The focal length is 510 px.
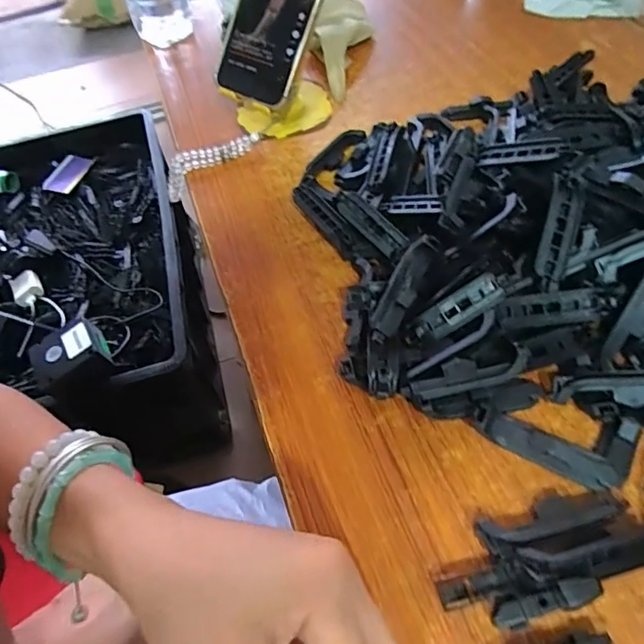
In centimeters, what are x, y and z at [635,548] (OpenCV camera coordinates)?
(15.1, 10.6, 27.0)

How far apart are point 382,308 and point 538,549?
0.143 meters

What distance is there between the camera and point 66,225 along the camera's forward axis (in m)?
0.888

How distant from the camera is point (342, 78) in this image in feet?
1.591

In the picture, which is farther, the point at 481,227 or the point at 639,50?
the point at 639,50

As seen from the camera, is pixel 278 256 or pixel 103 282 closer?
pixel 278 256

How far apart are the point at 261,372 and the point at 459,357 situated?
124 millimetres

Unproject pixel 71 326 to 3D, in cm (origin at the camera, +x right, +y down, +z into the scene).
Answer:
(-31.9, 0.2, 64.2)

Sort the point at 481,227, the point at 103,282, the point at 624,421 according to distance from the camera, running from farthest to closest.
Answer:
the point at 103,282 → the point at 481,227 → the point at 624,421

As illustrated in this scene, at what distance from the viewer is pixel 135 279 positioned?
2.577 feet

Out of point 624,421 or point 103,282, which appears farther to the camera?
point 103,282

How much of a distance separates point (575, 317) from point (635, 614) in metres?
0.145

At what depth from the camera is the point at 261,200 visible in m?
0.416

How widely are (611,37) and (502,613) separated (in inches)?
21.79

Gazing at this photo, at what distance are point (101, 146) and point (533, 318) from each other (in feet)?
3.040

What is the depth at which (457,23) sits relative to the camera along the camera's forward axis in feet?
1.849

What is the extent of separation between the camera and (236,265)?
38.0 centimetres

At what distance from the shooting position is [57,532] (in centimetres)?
23.7

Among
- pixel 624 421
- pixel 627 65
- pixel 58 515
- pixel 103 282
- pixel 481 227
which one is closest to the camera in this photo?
pixel 58 515

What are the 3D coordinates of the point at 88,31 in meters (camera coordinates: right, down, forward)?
(-0.842, -1.049, 1.672)

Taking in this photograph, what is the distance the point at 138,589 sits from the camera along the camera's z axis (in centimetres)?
19.3

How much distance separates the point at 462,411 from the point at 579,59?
0.364 m

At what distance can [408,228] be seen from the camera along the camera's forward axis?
1.205ft
